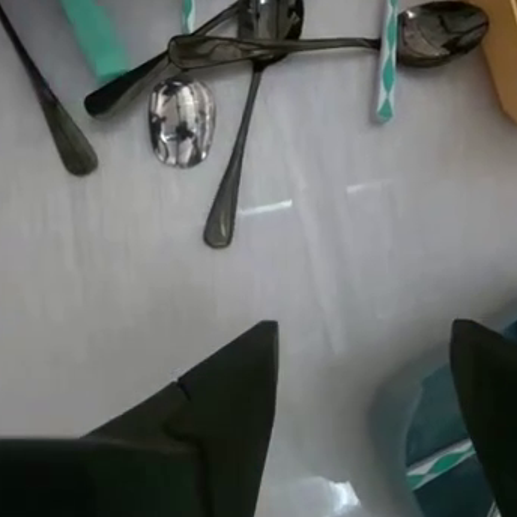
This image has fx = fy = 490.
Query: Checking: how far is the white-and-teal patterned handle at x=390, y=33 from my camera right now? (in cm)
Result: Approximately 31.3 cm.
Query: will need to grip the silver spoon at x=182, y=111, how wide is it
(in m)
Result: Roughly 0.036 m.
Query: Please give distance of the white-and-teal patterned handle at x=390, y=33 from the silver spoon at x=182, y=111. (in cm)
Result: About 14.2 cm, straight-line.
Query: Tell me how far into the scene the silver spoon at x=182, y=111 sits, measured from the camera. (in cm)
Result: The camera is 27.9 cm from the silver spoon at x=182, y=111.
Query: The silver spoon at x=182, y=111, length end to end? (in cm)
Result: It measures roughly 5.3 cm.
